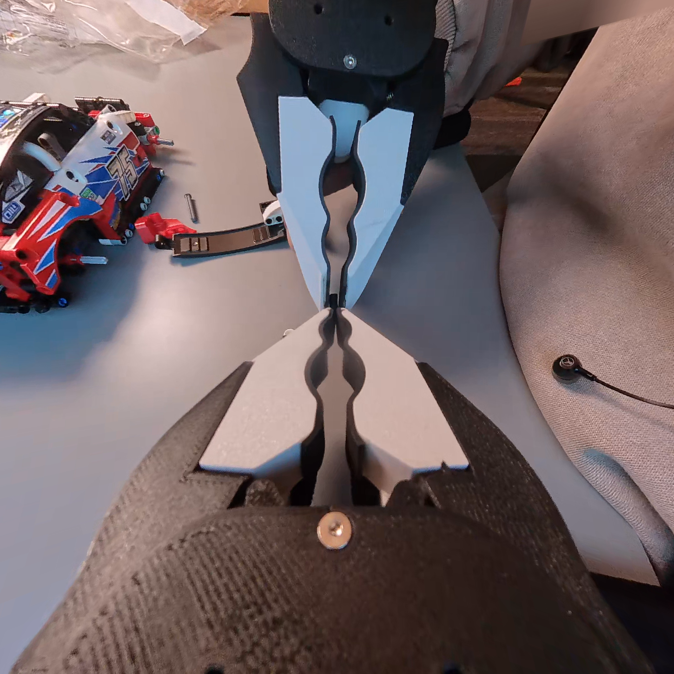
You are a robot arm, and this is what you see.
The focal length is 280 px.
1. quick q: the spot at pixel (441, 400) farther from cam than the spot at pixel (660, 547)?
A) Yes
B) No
B) No
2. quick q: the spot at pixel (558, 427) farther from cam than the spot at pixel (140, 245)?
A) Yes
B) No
B) No
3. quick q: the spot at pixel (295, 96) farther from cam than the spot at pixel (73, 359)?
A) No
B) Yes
A) No
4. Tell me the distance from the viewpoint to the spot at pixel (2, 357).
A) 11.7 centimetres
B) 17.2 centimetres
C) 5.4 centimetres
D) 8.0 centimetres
B) 17.2 centimetres
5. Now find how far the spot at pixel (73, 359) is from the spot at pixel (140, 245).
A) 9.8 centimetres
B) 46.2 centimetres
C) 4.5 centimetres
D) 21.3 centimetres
A) 9.8 centimetres
